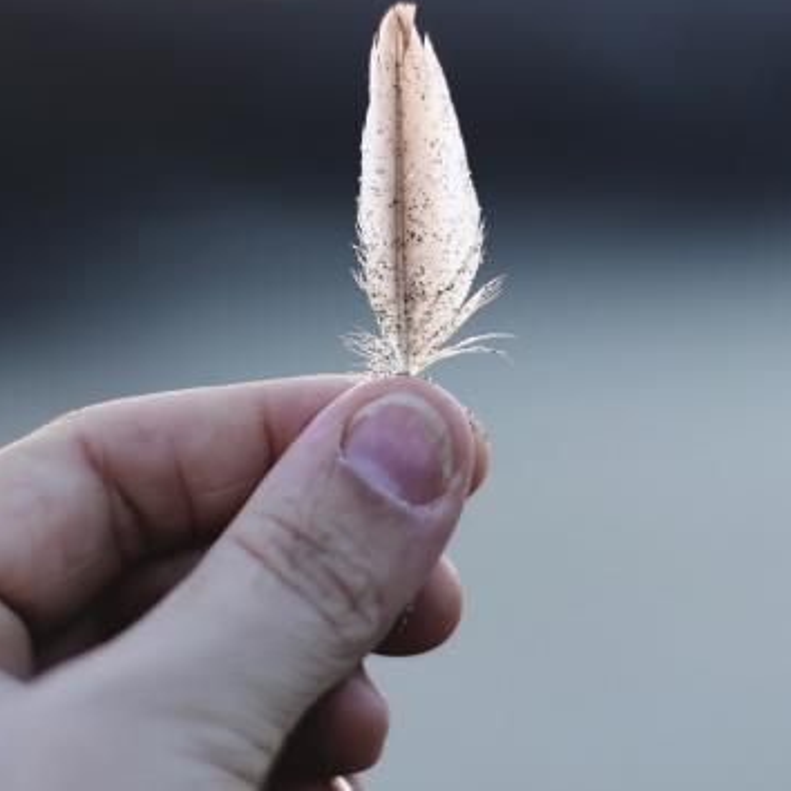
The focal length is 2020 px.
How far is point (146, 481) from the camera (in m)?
0.252
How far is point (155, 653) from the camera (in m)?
0.206
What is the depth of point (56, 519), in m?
0.241
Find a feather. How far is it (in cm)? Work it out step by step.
Pixel: (414, 211)
Edge pixels: (405, 3), (423, 369)
Span in pixels = √((423 − 405)² + (369 − 3)²) = 366 px
True span ≈ 4.6 cm
Depth = focal length × true span ÷ span in pixels = 2020 × 4.6 ÷ 366 = 25.4 cm
